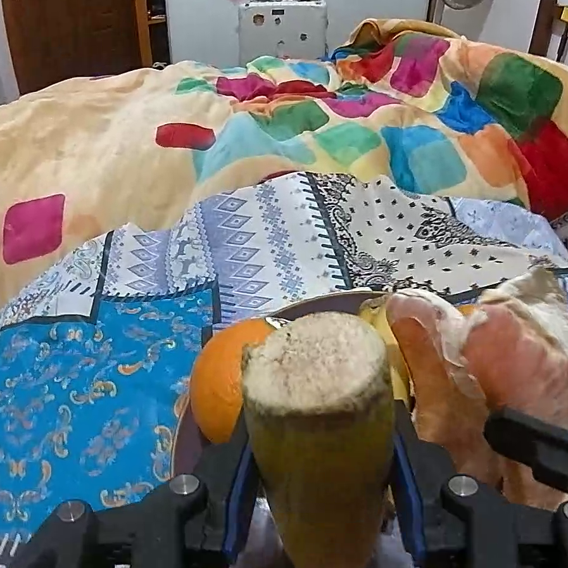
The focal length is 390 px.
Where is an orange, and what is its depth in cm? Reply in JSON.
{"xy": [214, 386], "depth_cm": 14.8}
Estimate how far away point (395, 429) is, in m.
0.101
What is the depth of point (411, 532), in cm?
6.9
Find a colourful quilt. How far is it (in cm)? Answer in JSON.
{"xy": [73, 180], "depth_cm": 38.1}
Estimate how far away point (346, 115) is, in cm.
53.4
